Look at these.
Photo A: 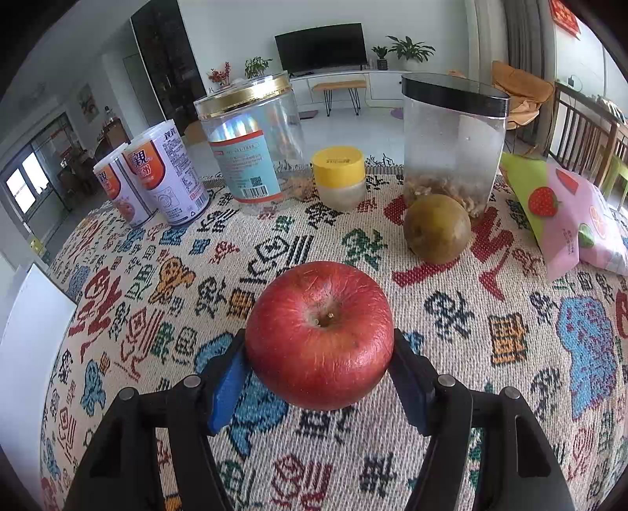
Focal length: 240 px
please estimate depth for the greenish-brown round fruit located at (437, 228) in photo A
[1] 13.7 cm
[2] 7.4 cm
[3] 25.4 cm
1
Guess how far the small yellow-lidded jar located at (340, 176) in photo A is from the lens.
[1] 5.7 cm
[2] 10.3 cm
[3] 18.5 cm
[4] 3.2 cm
3
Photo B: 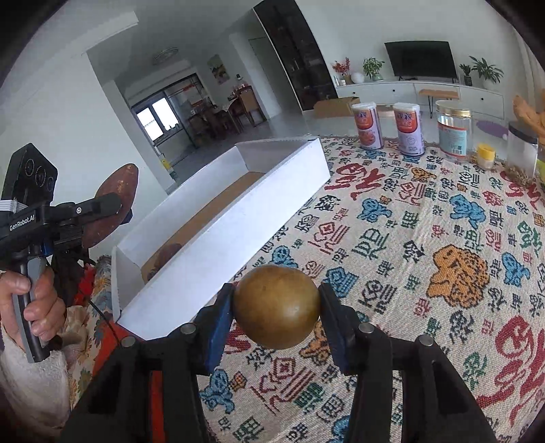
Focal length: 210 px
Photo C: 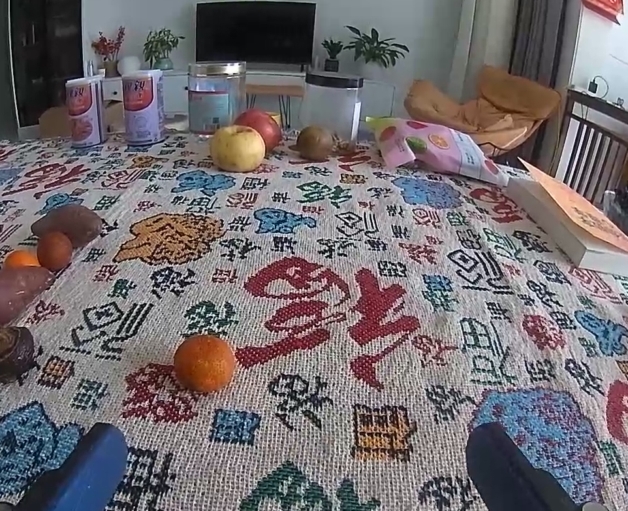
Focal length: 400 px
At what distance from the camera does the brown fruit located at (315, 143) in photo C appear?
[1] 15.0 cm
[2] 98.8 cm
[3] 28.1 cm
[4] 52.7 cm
4
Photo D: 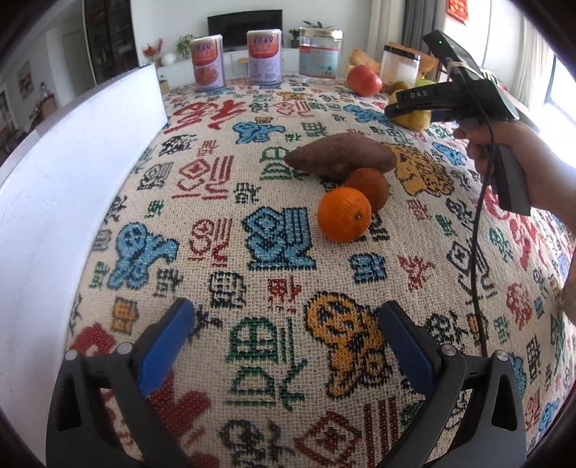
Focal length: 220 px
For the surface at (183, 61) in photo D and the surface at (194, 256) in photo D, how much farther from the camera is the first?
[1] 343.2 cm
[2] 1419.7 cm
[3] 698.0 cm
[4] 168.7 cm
4
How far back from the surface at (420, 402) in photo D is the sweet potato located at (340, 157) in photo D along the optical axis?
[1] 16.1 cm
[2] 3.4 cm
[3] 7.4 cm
3
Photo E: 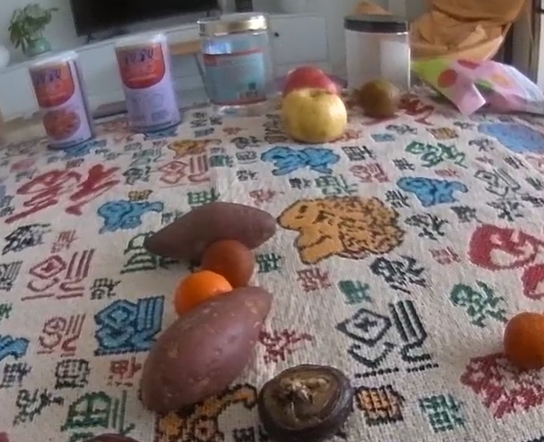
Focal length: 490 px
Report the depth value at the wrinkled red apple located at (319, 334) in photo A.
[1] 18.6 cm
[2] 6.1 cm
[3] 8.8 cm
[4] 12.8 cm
3
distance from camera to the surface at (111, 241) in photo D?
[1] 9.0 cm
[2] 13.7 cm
2
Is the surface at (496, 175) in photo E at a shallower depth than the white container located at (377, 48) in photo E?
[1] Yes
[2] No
1
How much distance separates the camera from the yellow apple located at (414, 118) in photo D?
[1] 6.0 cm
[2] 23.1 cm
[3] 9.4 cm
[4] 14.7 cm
2
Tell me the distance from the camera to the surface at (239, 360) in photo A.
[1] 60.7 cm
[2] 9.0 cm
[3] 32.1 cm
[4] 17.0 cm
2
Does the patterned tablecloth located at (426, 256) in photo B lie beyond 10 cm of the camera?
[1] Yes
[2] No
1
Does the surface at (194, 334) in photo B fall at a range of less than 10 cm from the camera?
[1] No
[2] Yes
2
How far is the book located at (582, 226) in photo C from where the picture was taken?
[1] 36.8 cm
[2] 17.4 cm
1
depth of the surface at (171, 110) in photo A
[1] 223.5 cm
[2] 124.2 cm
1
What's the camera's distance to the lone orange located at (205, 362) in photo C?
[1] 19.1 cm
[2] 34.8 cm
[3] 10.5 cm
1
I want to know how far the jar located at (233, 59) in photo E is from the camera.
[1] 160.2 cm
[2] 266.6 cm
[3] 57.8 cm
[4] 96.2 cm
3
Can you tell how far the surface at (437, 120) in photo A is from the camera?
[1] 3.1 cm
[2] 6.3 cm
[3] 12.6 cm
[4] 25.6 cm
3
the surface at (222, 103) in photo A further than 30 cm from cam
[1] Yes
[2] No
2
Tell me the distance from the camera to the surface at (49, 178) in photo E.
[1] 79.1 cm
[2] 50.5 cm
2
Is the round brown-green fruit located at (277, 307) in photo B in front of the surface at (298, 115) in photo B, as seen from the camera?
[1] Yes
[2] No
1
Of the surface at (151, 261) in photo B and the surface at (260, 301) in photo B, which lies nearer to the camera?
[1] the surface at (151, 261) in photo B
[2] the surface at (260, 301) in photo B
2
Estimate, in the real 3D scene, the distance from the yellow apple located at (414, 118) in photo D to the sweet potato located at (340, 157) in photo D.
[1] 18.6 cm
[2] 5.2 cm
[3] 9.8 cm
1
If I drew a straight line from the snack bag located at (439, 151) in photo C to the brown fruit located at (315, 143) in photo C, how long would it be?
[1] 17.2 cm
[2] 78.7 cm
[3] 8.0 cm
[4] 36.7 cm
1
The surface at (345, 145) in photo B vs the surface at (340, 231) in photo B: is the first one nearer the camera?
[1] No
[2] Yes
1
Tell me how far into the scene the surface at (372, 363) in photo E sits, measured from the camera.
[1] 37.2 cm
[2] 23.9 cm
2
